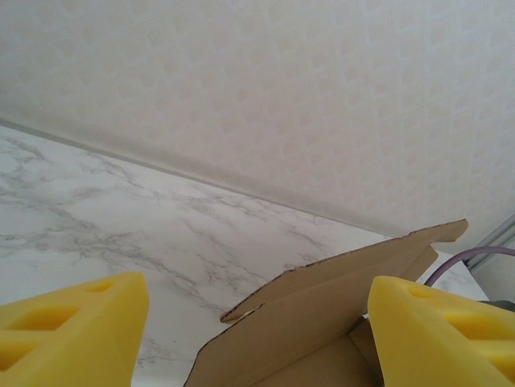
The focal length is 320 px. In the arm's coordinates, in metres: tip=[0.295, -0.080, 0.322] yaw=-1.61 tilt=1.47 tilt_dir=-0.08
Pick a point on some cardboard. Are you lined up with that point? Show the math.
Cardboard: at (299, 332)
Going straight down, the gripper lands: below the picture
Gap right in the picture ≈ 0.124 m
Gap up in the picture ≈ 0.115 m
Picture right, in the arm's axes = (cos(yaw), sin(yaw)) = (cos(-1.61), sin(-1.61)) = (-0.039, -0.999)
Picture up, in the arm's axes = (-sin(yaw), cos(yaw)) = (0.999, -0.039)
Move = gap right × picture right + gap up × picture up = 0.124 × (-0.039, -0.999) + 0.115 × (0.999, -0.039) = (0.110, -0.128) m
Target = tip + move = (0.295, -0.080) + (0.110, -0.128) = (0.405, -0.208) m
Distance to move = √(0.110² + (-0.128)²) = 0.169 m
Lined up (within 0.02 m)? 0.169 ≥ 0.02, so no
